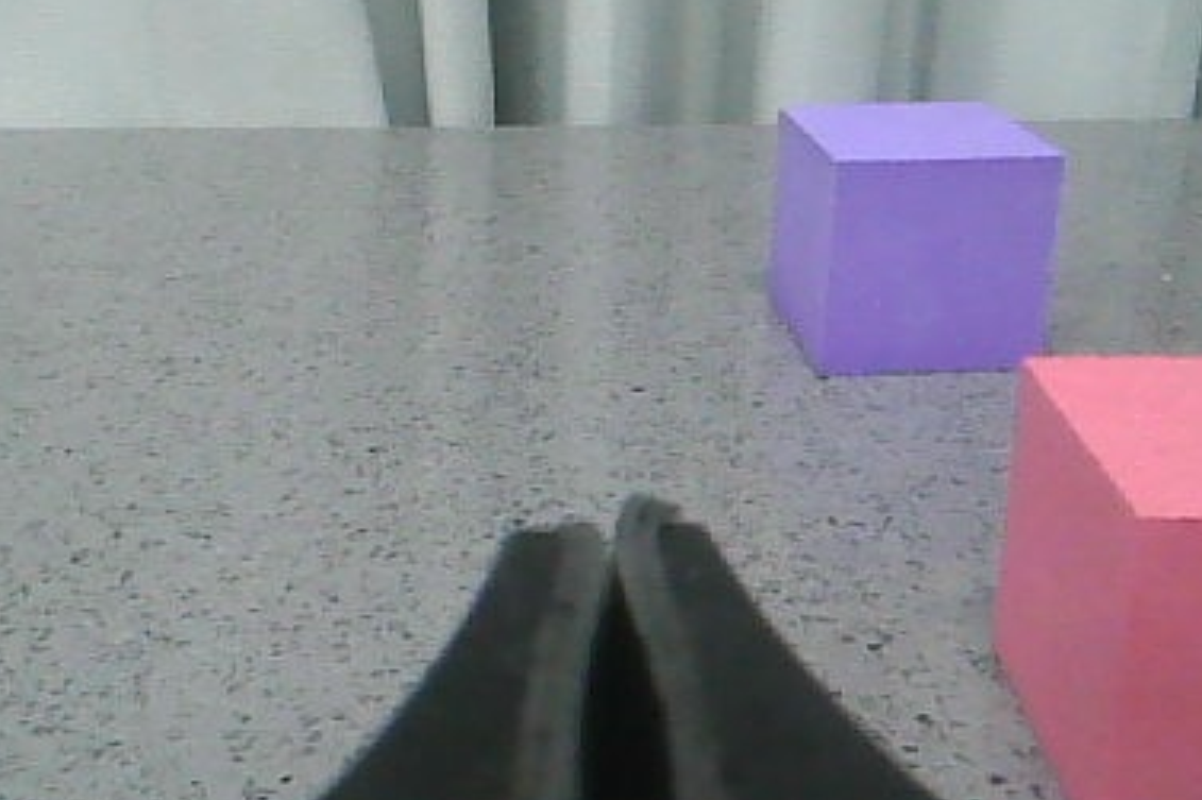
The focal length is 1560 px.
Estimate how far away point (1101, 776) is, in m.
0.239
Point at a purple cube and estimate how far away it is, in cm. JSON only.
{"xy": [913, 208], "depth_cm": 39.9}
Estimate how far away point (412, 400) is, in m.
0.397
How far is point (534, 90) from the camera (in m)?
0.682
